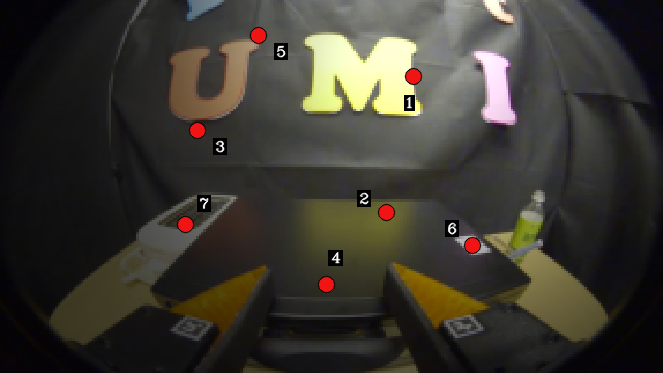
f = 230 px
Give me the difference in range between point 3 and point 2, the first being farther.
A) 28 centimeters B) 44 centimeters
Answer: A
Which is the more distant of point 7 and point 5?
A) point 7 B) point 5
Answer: B
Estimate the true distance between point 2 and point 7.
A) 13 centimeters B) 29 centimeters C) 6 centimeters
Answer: B
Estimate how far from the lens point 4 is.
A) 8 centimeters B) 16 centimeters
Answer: B
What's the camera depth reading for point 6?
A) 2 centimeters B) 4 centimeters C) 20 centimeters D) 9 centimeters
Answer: C
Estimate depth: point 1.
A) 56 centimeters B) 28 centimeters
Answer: A
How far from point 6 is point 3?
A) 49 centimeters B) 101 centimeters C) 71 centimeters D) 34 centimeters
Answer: C
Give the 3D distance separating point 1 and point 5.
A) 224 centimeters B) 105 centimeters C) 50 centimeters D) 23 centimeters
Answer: C
